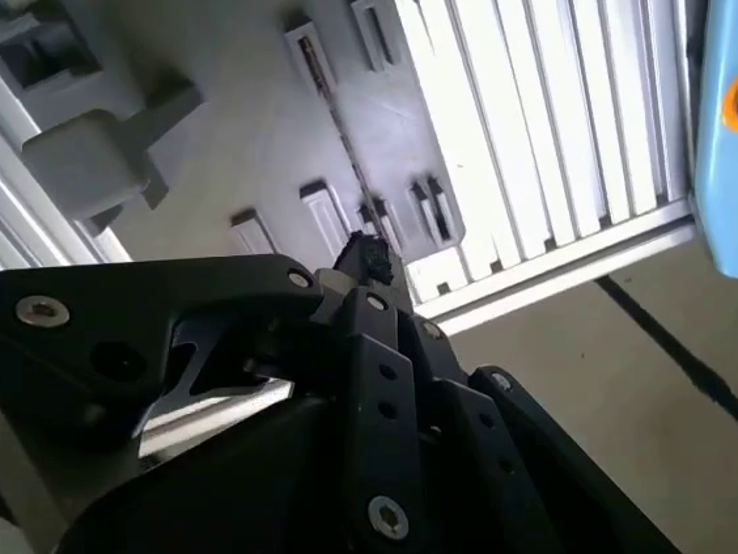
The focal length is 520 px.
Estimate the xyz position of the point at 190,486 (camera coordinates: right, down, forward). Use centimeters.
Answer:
(-2.2, 2.5, 6.2)

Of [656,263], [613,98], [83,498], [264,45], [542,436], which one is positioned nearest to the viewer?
[83,498]

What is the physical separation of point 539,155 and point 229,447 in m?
0.307

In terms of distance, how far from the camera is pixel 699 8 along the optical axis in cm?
29.9

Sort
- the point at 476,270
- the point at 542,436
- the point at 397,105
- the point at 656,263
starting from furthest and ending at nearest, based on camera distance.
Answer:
the point at 656,263
the point at 476,270
the point at 397,105
the point at 542,436

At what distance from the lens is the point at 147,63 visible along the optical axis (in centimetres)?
27.5

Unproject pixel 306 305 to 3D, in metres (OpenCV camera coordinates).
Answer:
(-0.013, 0.006, 0.107)

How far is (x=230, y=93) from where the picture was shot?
0.939ft

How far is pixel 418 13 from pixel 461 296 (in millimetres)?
186

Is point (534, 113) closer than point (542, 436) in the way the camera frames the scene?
No

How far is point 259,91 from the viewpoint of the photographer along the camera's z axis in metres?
0.287

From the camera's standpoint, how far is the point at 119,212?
0.304m

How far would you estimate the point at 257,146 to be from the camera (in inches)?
11.83

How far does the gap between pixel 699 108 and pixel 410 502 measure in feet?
1.071

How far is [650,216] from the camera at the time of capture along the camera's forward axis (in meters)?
0.359

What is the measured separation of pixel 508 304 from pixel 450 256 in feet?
0.198

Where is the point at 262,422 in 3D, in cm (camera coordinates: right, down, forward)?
(-1.6, 2.2, 7.7)

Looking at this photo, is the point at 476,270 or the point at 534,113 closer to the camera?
the point at 534,113

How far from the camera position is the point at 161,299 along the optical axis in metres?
0.084

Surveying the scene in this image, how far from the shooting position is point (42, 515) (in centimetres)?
6.0

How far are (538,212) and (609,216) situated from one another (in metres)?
0.051

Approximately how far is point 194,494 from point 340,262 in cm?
10.1

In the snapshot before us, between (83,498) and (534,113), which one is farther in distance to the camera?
(534,113)
